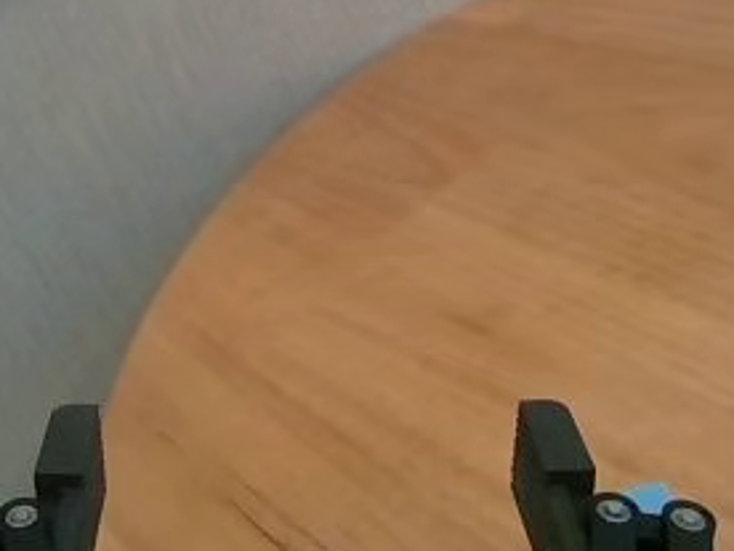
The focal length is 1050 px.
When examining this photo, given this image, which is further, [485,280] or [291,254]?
[291,254]

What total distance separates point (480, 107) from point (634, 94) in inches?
2.71

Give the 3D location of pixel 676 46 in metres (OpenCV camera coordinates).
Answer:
(0.137, -0.102, 0.471)

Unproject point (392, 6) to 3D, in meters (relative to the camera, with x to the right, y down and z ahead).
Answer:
(0.014, -0.143, 0.548)

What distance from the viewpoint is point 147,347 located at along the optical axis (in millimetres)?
428

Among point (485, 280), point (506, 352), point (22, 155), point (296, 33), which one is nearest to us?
point (506, 352)

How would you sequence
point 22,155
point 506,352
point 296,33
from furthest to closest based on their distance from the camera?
1. point 296,33
2. point 22,155
3. point 506,352

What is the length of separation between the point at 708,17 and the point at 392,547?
0.294 meters

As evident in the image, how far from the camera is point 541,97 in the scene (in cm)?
47.6

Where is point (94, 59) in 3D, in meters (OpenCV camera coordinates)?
(-0.132, -0.104, 0.487)

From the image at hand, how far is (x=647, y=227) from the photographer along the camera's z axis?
39.0cm

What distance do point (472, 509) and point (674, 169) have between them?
164mm

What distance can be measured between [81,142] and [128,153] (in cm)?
2.6

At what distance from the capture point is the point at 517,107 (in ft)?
1.561

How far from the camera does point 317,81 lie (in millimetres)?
549

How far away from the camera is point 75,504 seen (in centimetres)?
15.2

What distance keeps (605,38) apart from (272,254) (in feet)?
0.620

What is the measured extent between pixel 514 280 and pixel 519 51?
165 mm

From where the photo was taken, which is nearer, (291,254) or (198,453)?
(198,453)

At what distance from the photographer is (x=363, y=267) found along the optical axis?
0.423 metres

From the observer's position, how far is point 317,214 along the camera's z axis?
18.22 inches

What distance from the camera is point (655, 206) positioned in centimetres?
39.7

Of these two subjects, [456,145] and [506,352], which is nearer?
[506,352]
